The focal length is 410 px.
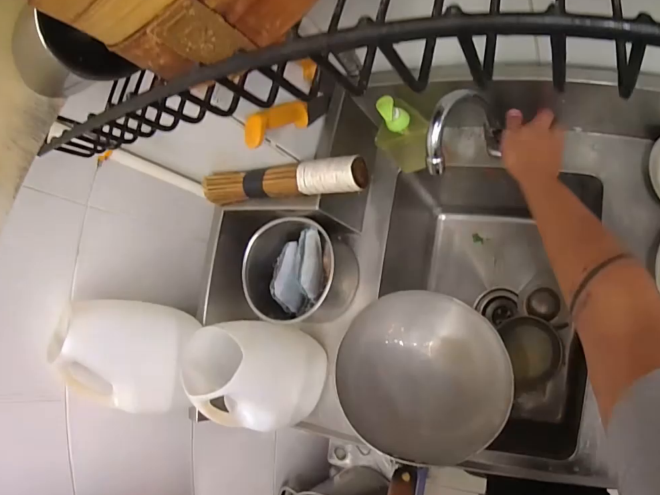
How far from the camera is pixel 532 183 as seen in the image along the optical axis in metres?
0.45

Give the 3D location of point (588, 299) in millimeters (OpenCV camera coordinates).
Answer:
(241, 46, 332)

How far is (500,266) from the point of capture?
33.08 inches

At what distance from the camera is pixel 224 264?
27.75 inches

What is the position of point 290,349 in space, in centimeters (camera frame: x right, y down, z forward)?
(-6.3, 15.0, 60.9)

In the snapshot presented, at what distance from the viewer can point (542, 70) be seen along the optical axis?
0.50m

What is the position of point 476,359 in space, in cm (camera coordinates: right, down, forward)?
(23.3, 18.1, 61.6)

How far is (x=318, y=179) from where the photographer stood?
563 mm

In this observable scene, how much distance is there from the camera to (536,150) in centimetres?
47.0

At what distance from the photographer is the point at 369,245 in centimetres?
71.1

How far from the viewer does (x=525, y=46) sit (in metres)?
0.53

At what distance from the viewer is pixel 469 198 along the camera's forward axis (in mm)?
891
